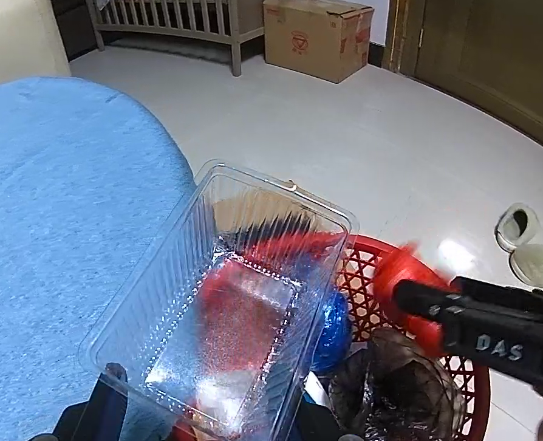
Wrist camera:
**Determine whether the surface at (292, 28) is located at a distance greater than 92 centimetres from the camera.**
Yes.

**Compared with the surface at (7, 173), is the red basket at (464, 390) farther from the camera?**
No.

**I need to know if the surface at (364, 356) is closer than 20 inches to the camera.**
Yes.

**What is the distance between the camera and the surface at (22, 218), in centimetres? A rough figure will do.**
26 centimetres.

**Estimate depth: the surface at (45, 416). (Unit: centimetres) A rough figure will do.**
15 centimetres.

